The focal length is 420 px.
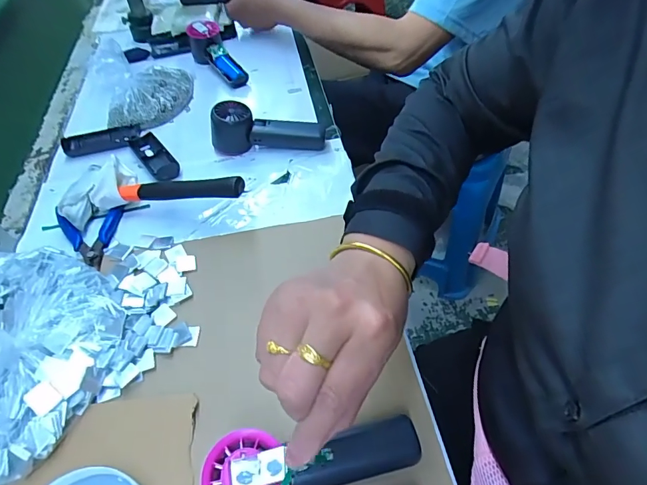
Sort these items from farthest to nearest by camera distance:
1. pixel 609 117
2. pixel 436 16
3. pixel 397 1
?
pixel 397 1 > pixel 436 16 > pixel 609 117

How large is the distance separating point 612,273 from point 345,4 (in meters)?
1.97

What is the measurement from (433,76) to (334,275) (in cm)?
22.8

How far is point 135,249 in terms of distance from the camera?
480mm

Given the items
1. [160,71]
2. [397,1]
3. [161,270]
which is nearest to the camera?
[161,270]

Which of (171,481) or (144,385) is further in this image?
(144,385)

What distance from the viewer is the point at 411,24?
0.64 meters

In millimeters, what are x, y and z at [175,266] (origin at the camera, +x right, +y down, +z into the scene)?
(-162, 27, 457)

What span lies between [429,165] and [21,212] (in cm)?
50.7

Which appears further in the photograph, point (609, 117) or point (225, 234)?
point (225, 234)

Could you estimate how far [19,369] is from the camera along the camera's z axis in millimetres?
352

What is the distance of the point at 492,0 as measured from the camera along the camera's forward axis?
0.62 m

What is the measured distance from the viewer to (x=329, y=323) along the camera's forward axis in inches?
8.89

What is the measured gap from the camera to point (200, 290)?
0.44 meters

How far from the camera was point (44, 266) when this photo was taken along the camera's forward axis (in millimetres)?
433

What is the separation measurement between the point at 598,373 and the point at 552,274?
5.4 centimetres

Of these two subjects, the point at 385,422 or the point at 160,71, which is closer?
the point at 385,422

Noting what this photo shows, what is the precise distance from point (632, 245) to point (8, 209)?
64.5 centimetres

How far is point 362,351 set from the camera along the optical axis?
8.85 inches

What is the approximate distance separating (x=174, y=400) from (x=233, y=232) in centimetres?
19.7

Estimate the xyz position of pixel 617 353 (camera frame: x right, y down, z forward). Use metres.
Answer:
(0.139, 0.053, 0.197)

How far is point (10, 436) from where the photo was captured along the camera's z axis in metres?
0.33

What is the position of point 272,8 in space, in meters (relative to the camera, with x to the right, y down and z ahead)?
(-0.092, -0.419, 0.747)
